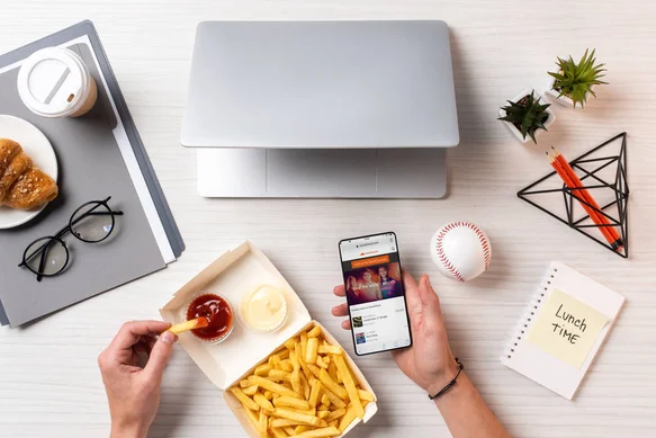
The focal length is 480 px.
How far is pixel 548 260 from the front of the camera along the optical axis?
0.83m

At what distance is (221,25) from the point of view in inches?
28.6

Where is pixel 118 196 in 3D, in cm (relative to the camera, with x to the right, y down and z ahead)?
(-37, -4, 85)

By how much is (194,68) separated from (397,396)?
24.5 inches

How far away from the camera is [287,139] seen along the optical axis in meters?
0.68

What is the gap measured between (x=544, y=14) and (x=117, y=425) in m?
1.01

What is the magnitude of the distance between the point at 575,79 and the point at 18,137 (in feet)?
3.11

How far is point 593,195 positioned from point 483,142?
0.69ft

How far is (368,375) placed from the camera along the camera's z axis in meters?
0.82

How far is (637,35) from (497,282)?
51 cm

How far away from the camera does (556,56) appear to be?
2.81 ft

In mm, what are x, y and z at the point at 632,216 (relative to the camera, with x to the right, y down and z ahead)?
(529, -4, 828)

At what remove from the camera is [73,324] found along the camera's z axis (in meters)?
0.83

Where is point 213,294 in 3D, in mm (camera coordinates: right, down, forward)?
(-197, 130, 821)

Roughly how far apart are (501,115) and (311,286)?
453 mm

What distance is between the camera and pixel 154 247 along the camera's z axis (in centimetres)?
84

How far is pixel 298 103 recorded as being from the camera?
685 millimetres

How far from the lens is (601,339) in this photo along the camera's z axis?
802mm
